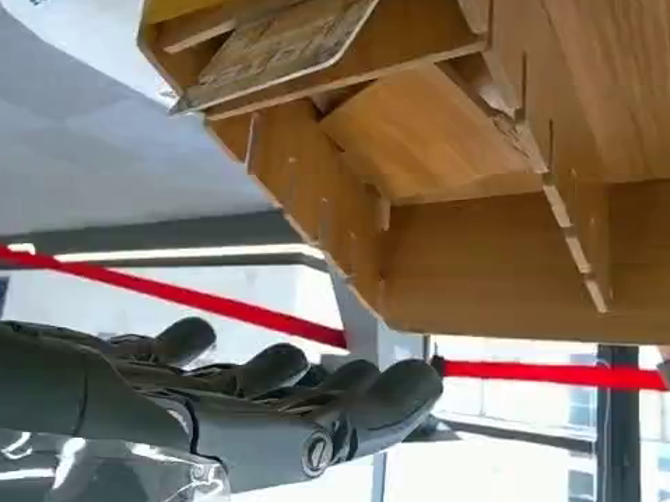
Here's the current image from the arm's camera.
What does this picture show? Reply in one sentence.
A dark robotic hand is held out beneath a brown wooden structure, with bright windows and a red band behind it.
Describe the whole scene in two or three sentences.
A dark, glossy robotic hand reaches in from the left, below a brown wooden structure with slotted panels that fills the upper right. Behind them, a bright red band stretches across the view in front of large, sunlit windows. A pale grey surface fills the upper left.
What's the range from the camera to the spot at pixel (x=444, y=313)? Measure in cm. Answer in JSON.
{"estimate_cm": 27.6}
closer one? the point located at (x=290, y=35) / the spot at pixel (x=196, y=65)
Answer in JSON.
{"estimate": "point located at (x=290, y=35)"}
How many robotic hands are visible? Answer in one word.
One
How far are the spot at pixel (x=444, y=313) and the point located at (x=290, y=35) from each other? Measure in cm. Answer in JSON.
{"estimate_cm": 16.3}
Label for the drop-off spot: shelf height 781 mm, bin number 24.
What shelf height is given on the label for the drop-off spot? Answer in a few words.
781 mm
